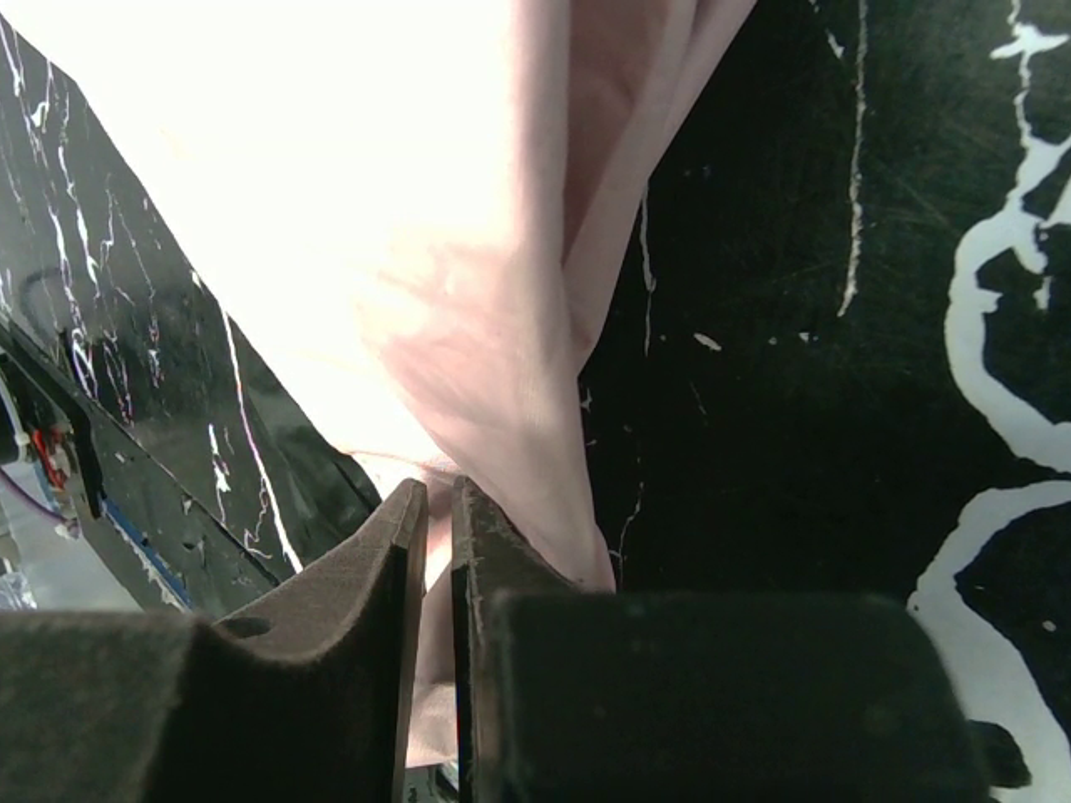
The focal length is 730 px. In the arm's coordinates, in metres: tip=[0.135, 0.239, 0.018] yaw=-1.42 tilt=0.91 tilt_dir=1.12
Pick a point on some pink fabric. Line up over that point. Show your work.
Pink fabric: at (434, 251)
Where the gripper would land: (465, 480)
Offset right in the picture ≈ 0.004 m
Offset up in the picture ≈ 0.050 m
Picture right, in the arm's axes = (cos(yaw), sin(yaw)) = (cos(-1.42), sin(-1.42)) = (0.150, -0.989)
Picture up, in the arm's axes = (-sin(yaw), cos(yaw)) = (0.989, 0.150)
Move = offset right × picture right + offset up × picture up = 0.004 × (0.150, -0.989) + 0.050 × (0.989, 0.150) = (0.050, 0.004) m
Goal = tip + move = (0.135, 0.239) + (0.050, 0.004) = (0.185, 0.243) m
Distance to move = √(0.050² + 0.004²) = 0.050 m
Lined up to begin with (within 0.02 m)? 0.050 ≥ 0.02, so no
